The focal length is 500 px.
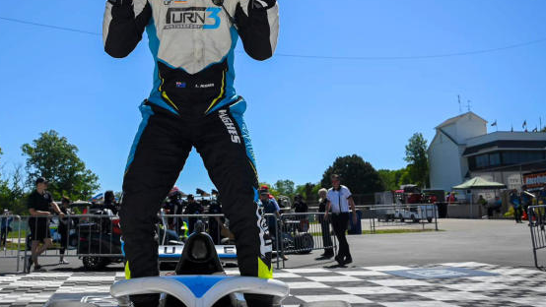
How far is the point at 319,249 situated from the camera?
1480 cm

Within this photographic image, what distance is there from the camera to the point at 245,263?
2288 mm

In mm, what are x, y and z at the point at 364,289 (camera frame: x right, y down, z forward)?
(1078, 1652, 6489)

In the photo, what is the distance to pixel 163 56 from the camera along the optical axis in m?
2.44

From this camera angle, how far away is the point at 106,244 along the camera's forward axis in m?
9.98

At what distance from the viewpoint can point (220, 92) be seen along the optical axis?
2401 millimetres

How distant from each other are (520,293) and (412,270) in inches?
102

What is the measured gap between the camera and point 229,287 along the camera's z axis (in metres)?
1.58

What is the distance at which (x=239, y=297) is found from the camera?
205cm

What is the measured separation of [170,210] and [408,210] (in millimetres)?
23047

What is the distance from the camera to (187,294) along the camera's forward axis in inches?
60.1

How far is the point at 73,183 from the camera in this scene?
203 ft

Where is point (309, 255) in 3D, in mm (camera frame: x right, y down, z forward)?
(885, 2589, 13359)

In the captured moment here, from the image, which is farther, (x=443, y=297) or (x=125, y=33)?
(x=443, y=297)

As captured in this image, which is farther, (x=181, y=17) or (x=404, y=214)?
(x=404, y=214)

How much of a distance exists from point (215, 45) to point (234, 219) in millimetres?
856

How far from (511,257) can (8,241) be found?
10.6 m

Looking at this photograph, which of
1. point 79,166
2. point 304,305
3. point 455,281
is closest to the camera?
point 304,305

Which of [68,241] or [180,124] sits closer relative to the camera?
[180,124]

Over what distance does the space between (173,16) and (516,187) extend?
39.2 m

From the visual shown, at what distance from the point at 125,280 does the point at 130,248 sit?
613mm

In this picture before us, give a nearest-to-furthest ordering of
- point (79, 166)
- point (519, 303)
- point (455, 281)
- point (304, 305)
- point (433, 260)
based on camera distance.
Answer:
point (304, 305) < point (519, 303) < point (455, 281) < point (433, 260) < point (79, 166)

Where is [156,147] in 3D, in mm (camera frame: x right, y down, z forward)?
(-543, -30, 2274)
